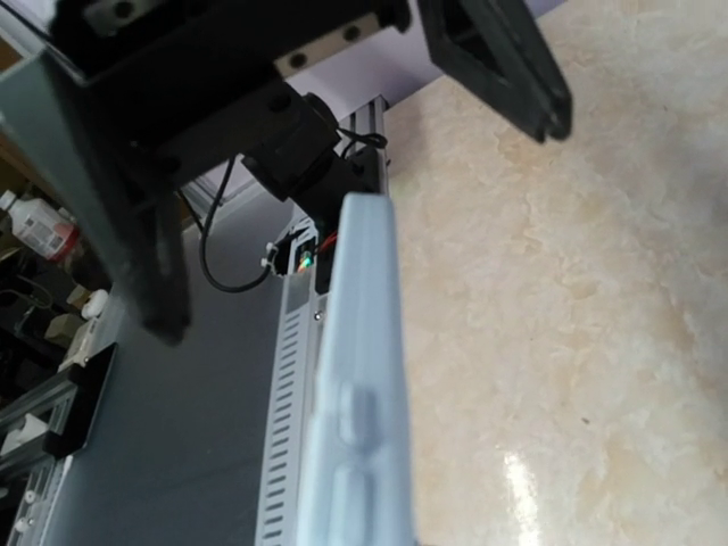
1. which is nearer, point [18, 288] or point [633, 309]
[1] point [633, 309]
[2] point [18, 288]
1
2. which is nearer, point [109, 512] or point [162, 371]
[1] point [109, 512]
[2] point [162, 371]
1
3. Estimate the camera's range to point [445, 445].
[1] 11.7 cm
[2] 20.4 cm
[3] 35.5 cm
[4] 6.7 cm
3
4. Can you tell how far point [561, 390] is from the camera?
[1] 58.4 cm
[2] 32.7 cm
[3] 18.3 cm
2
